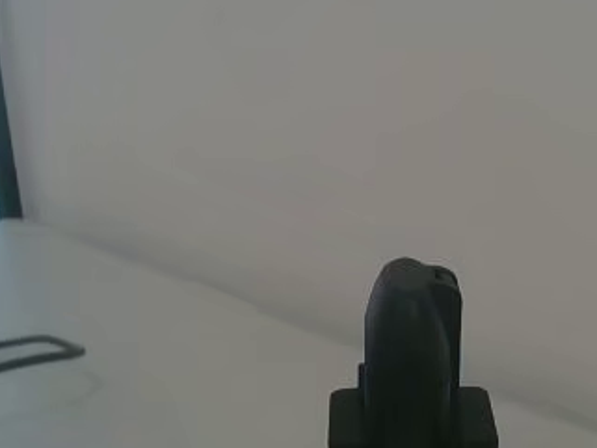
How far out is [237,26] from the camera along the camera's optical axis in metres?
0.517

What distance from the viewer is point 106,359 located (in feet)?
1.528

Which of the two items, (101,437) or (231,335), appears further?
(231,335)

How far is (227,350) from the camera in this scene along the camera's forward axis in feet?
1.563

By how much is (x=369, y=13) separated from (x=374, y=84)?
1.65 inches

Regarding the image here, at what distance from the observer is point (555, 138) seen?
38.7 centimetres

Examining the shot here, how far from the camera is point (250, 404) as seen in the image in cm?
41.7

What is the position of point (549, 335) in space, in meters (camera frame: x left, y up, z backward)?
(-0.149, -0.066, -0.419)

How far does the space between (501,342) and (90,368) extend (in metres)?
0.252

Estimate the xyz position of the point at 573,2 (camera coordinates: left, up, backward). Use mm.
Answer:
(-139, 112, -361)

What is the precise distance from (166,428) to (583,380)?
239 millimetres

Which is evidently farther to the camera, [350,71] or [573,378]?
[350,71]

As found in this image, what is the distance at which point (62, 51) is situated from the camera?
2.146 ft

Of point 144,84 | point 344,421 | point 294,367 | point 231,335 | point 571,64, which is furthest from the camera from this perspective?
point 144,84

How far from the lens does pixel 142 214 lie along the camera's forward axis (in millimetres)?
644

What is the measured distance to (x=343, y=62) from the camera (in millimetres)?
465

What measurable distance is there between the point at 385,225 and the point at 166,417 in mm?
181

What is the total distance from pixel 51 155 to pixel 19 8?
0.131m

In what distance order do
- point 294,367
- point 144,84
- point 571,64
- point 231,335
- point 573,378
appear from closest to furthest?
1. point 571,64
2. point 573,378
3. point 294,367
4. point 231,335
5. point 144,84

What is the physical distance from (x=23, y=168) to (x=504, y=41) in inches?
20.54

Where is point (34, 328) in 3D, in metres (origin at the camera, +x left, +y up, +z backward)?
(0.175, -0.070, -0.508)

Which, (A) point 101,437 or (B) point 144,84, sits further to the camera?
(B) point 144,84

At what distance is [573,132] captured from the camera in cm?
37.9
